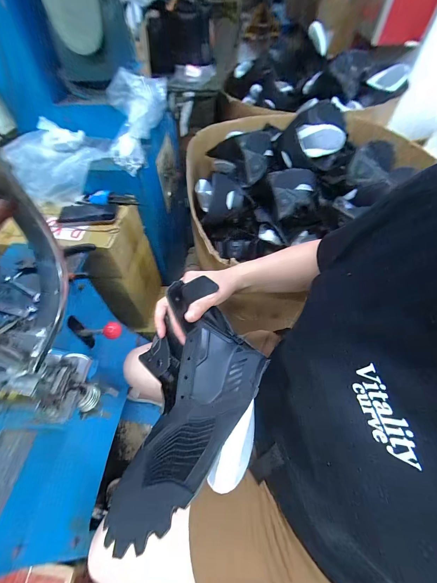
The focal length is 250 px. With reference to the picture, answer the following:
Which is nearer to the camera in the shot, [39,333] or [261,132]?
[39,333]

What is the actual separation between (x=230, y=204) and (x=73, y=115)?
0.539 meters

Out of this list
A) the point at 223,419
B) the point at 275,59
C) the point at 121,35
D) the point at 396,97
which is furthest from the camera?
the point at 275,59

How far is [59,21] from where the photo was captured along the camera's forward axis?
21.11 inches

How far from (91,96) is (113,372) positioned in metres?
0.778

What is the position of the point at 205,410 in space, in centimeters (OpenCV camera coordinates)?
(-1.5, 12.8, 26.7)

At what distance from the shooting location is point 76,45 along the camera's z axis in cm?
57.4

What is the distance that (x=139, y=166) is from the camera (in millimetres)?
688

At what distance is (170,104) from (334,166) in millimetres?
561

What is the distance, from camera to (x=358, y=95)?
1.035 metres

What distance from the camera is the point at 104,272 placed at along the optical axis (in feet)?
2.286

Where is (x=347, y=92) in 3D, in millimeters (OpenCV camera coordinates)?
(565, -876, 1111)

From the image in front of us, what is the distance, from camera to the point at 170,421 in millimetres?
275

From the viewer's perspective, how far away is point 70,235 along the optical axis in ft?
2.111

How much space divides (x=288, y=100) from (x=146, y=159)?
84.9cm

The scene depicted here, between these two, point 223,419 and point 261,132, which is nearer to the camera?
point 223,419

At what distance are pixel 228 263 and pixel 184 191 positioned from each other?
64.7 centimetres

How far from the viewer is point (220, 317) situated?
1.140 ft

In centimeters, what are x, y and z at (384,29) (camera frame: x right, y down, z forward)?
(81.8, -129.7, 125.1)

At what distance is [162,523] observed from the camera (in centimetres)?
19.9

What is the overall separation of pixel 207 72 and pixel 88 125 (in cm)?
57.5

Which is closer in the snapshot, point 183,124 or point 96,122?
point 96,122

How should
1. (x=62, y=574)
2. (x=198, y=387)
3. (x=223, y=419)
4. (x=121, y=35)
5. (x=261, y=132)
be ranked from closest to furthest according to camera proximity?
(x=223, y=419) < (x=198, y=387) < (x=62, y=574) < (x=121, y=35) < (x=261, y=132)
